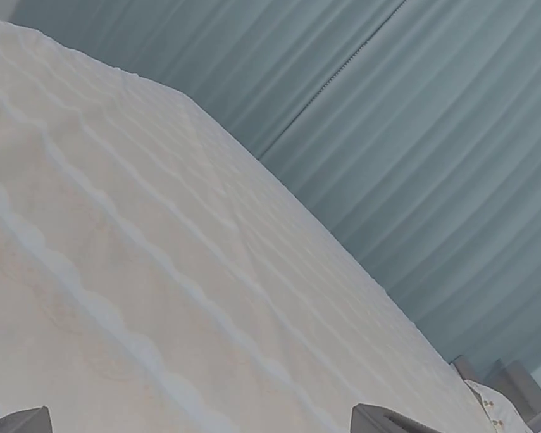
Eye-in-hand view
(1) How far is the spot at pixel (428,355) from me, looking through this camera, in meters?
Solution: I'd estimate 0.81 meters.
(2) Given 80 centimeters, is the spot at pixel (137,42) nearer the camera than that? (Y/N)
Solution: N.
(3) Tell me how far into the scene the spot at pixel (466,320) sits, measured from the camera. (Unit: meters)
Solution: 1.43 meters, roughly.
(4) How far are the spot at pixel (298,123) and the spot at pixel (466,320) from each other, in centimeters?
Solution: About 117 centimeters apart.
